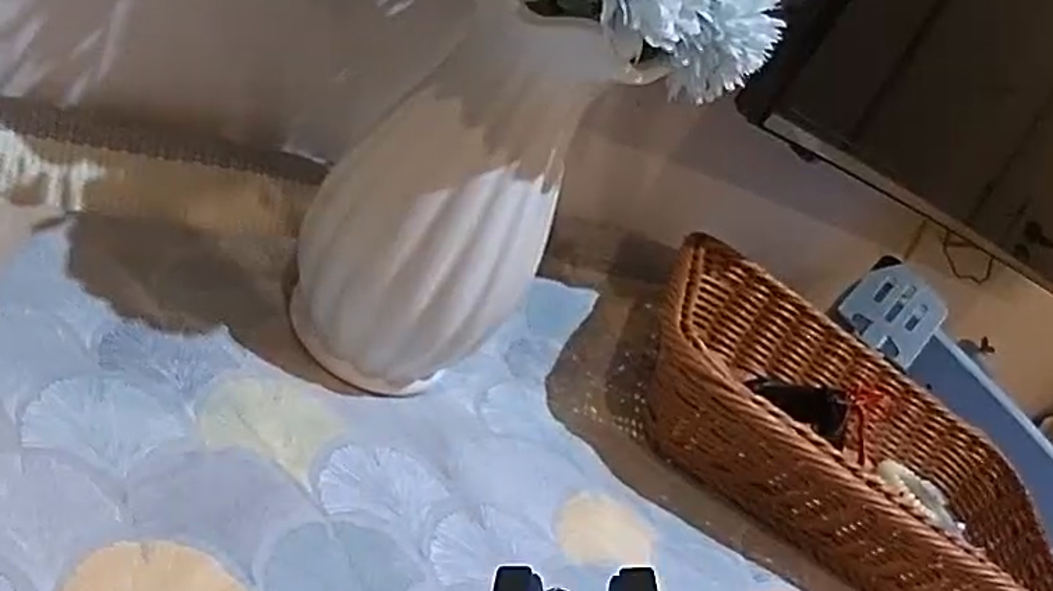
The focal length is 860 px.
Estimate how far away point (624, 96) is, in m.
0.494
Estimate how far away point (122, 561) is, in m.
0.220
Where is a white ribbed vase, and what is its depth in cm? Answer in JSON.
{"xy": [426, 230], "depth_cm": 29.7}
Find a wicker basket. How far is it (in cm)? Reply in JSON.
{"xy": [735, 325], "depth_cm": 54.5}
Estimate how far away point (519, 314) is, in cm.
44.9
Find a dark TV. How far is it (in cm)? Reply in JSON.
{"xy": [1036, 42], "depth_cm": 48.3}
